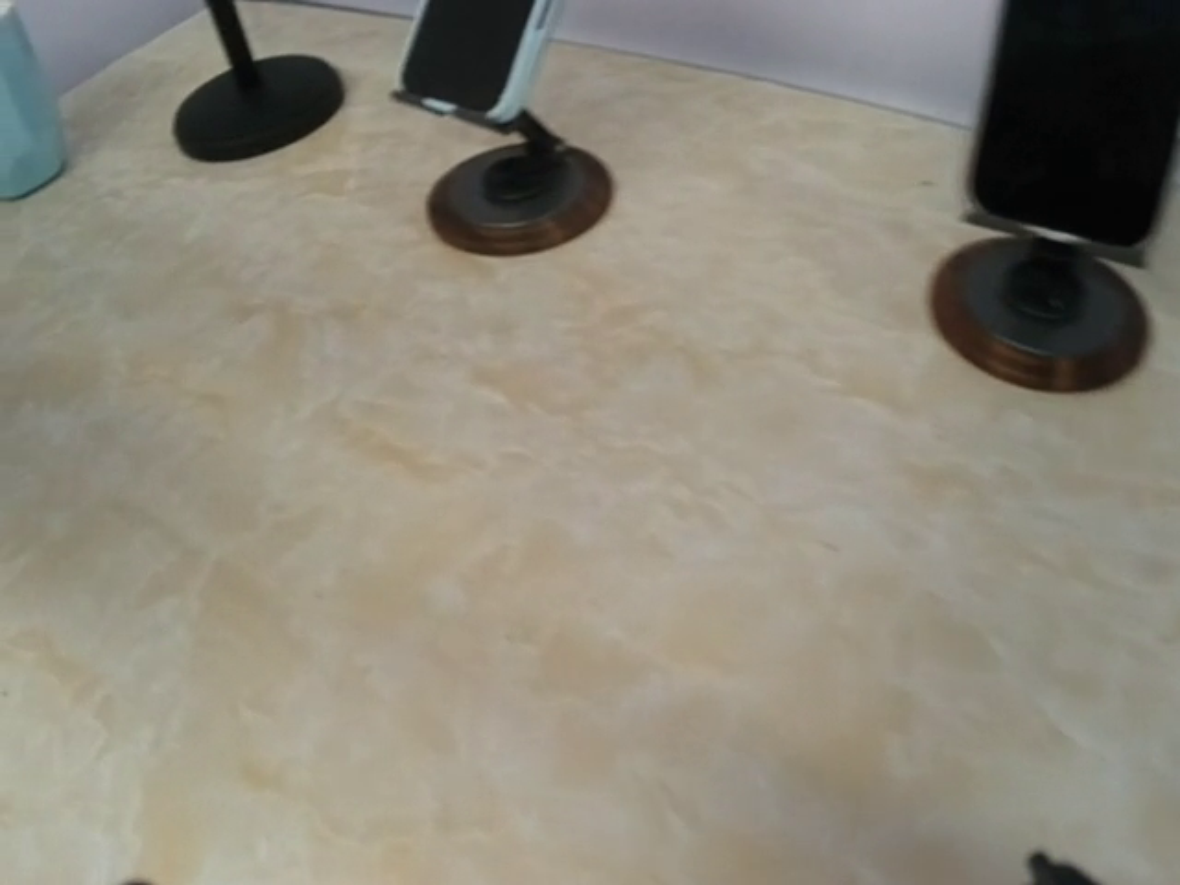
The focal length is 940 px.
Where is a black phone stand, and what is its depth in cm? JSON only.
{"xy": [535, 194], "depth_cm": 44.8}
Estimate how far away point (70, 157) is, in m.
0.576
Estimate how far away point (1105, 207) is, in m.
0.300
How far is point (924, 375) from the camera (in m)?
0.357
